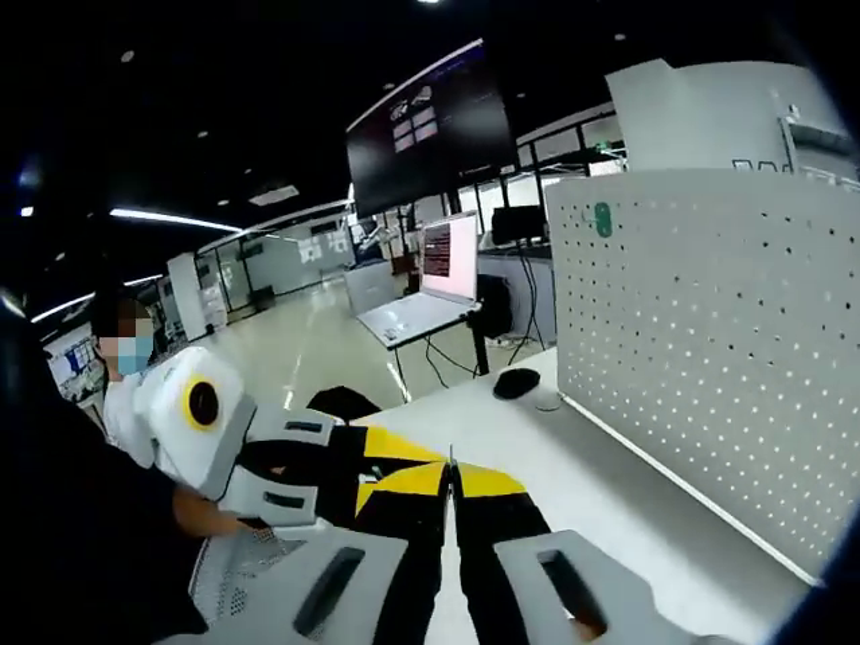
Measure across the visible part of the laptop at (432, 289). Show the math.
True size ≈ 35.3 cm
Edges: (389, 348), (476, 231)
Size in pixels = sqrt((476 - 389)^2 + (348 - 231)^2) = 146 px
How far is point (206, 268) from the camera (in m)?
4.372
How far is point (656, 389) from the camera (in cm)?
27.7
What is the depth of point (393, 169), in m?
0.704
